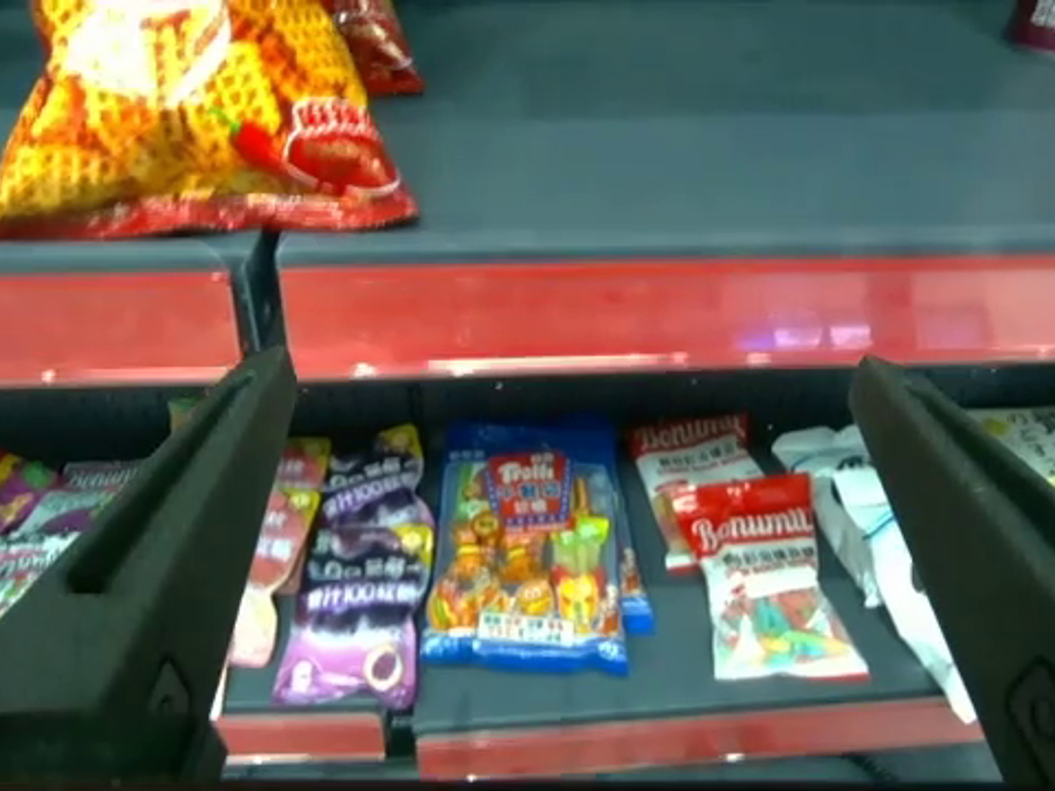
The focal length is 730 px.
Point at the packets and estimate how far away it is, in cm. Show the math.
Location: (526, 548)
Edge pixels: (438, 539), (623, 552)
Apparent span = sqrt((623 - 438)**2 + (552 - 539)**2) = 185 px
Physical span ~ 13.4 cm
Distance = focal length * physical span / apparent span = 730 * 13.4 / 185 = 52.9 cm
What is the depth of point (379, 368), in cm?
23.7
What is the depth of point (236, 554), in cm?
9.9
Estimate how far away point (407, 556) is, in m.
0.536
